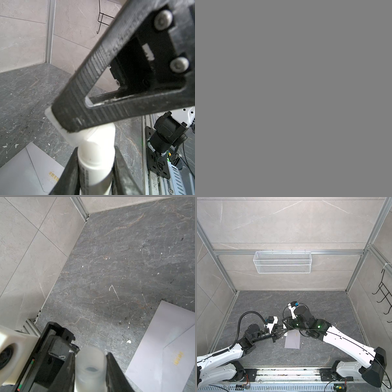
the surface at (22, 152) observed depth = 29 centimeters
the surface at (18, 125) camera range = 34 centimeters
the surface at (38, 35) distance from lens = 66 centimeters
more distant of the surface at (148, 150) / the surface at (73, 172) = the surface at (148, 150)
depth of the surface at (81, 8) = 60 centimeters
